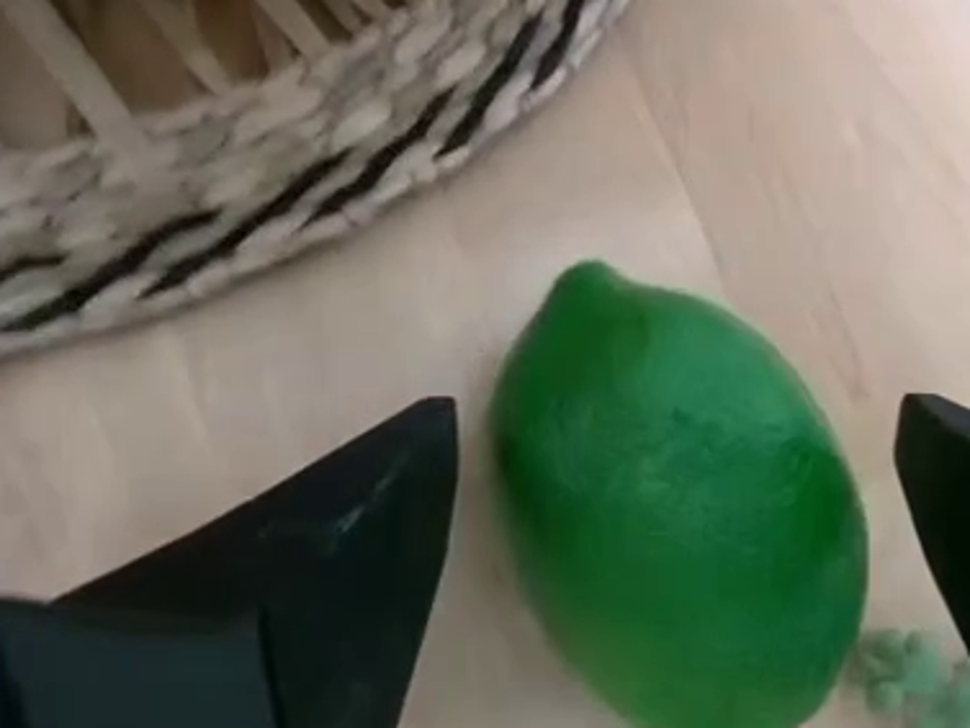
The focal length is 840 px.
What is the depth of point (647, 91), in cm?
17.0
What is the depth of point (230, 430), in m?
0.128
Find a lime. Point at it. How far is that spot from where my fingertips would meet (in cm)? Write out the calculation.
Where the fingertips would meet: at (677, 427), depth ≈ 10.9 cm
Lime: at (667, 492), depth ≈ 10.2 cm
Ahead = object depth − fingertip depth = 10.2 − 10.9 = -0.7 cm
Right of the fingertips ≈ -0.2 cm
Down from the fingertips ≈ 0.7 cm
Straight-line distance = √(ahead² + right² + down²) = √((-0.7)² + (-0.2)² + 0.7²) = 1.0 cm
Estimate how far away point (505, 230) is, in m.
0.152
